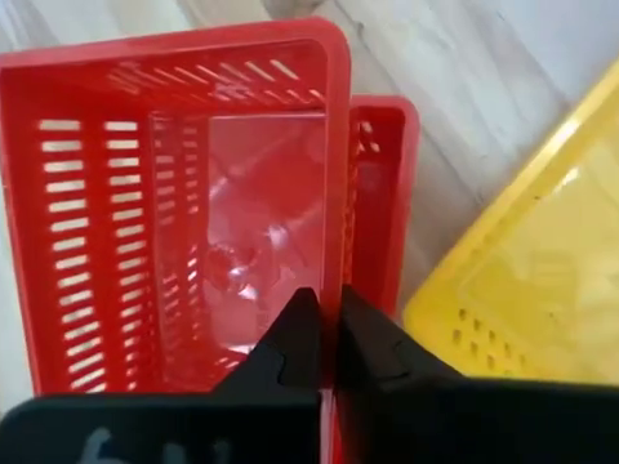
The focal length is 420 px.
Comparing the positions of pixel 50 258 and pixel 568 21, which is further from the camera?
pixel 568 21

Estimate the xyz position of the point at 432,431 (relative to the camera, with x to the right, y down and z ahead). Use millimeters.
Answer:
(14, 23, 49)

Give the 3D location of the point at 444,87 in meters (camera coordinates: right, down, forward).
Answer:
(0.065, -0.071, 0.211)

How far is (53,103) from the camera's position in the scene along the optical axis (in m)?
0.127

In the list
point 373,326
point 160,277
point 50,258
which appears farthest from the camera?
point 160,277

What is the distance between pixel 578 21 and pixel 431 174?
3.46 inches

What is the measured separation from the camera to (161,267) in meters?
0.170

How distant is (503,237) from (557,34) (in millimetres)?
93

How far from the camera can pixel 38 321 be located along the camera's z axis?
0.420 feet

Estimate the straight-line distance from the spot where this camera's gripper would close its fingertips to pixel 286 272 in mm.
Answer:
55

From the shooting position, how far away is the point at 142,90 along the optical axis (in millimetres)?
130

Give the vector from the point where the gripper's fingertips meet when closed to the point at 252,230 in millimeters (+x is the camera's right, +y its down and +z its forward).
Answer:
(-23, -20, 57)

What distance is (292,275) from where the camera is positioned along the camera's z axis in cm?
16.3

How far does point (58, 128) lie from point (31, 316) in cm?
6.2

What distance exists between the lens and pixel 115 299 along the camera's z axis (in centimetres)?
15.4

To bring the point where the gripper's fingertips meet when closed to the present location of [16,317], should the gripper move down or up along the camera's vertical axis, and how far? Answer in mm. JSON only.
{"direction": "down", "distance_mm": 51}

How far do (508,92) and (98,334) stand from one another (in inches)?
8.09

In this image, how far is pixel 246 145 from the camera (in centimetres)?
16.4

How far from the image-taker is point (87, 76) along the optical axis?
4.61 inches

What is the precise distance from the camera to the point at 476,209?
0.680 ft

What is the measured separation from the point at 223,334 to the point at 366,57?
158 millimetres

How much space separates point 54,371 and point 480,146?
0.202m

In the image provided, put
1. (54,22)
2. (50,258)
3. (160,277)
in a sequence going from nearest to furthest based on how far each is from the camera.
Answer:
(50,258)
(160,277)
(54,22)

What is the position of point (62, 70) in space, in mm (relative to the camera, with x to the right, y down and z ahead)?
(-70, -46, 112)

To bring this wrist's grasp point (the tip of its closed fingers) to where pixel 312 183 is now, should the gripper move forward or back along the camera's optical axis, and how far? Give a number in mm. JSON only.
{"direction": "forward", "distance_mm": 48}

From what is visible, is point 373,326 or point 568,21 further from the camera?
point 568,21

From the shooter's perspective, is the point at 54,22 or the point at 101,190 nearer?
the point at 101,190
